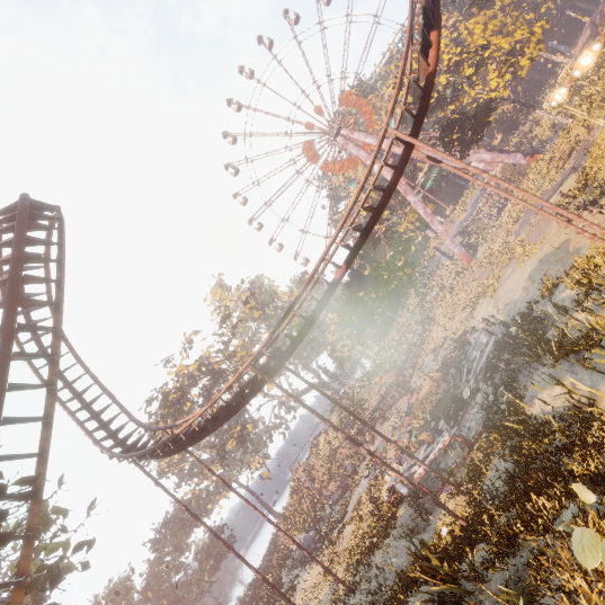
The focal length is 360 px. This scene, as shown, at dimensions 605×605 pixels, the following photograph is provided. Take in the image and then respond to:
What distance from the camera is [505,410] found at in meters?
15.9

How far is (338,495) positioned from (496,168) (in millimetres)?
49705

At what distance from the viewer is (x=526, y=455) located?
12365mm

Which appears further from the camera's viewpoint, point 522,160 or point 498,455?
point 522,160

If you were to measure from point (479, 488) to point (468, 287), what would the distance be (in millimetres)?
27625

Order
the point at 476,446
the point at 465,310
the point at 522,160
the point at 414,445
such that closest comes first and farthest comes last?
the point at 476,446
the point at 414,445
the point at 465,310
the point at 522,160

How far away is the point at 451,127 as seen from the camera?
36.7 meters

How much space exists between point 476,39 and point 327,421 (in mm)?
41133

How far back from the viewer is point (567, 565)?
21.7ft

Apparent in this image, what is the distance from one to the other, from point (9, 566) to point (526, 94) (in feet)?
266

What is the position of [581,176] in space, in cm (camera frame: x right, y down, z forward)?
(1861, -846, 2405)

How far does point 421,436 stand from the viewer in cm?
2023

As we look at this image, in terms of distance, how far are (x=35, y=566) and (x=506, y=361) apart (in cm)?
2006

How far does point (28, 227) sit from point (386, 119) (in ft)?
43.7

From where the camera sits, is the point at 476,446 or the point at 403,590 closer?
the point at 403,590

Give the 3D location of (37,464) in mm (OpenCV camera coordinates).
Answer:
(-7179, 4371, 9836)

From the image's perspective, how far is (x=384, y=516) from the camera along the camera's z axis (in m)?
18.9

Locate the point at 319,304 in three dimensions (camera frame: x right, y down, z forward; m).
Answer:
(0.69, 0.06, 15.01)

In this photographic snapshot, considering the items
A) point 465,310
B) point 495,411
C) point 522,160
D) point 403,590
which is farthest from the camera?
point 522,160

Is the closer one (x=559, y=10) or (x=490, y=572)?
(x=490, y=572)

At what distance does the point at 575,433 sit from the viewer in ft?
37.2

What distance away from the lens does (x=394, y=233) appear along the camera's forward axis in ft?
231

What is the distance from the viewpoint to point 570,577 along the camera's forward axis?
257 inches
